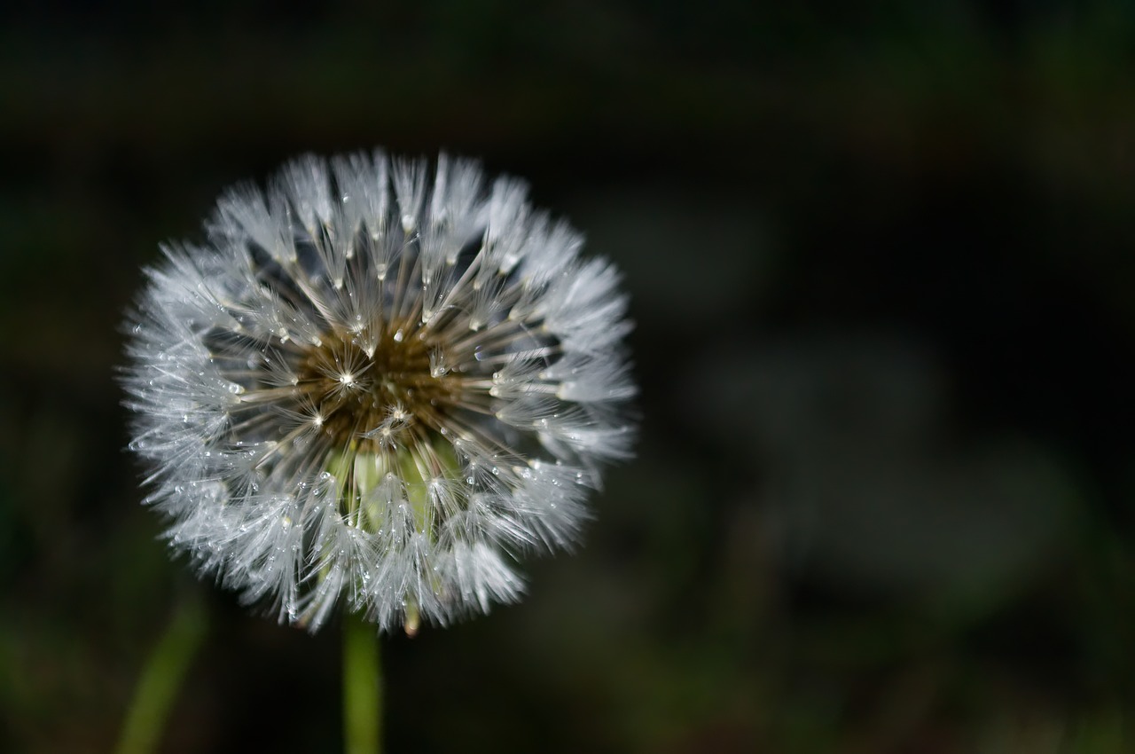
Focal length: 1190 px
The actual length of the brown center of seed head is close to 1.4 cm.
